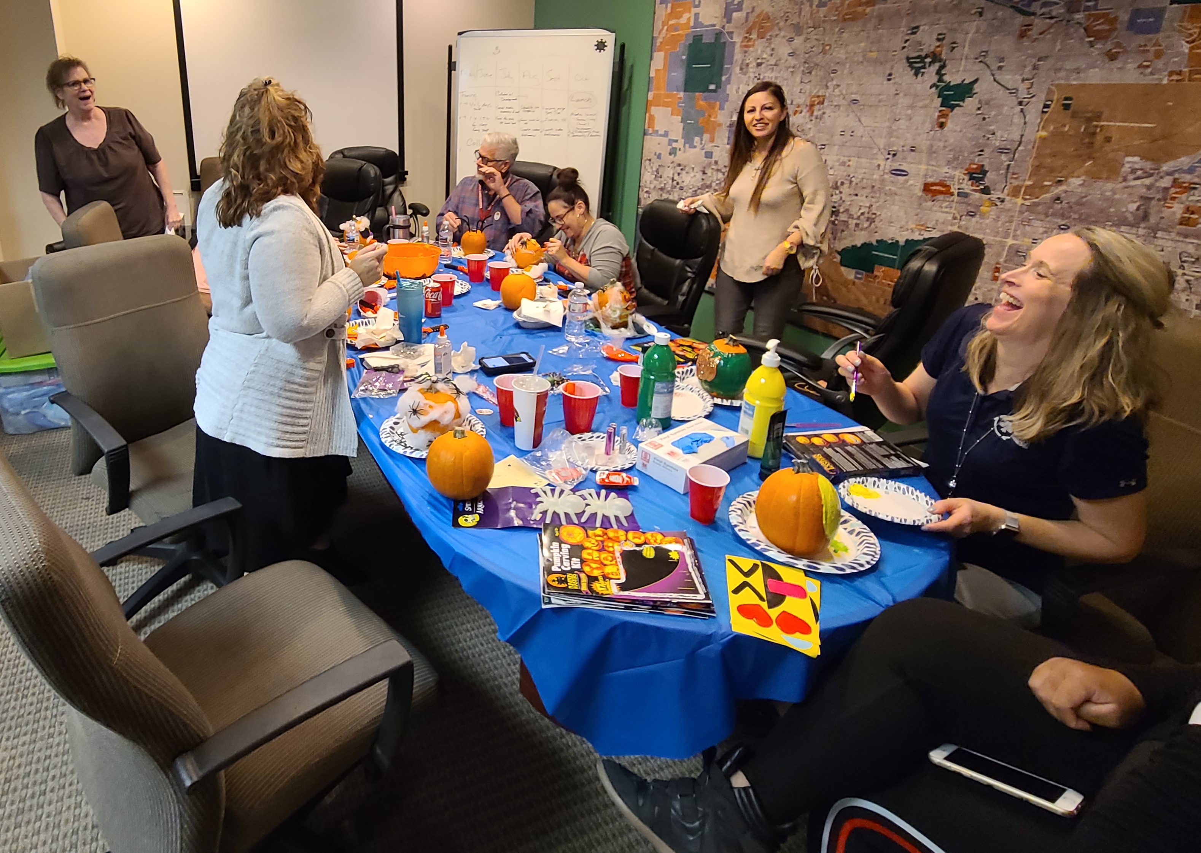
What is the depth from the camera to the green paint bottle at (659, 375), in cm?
153.4
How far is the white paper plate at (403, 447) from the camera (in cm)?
146.6
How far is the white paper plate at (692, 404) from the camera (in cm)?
167.3
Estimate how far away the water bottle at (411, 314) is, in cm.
192.4
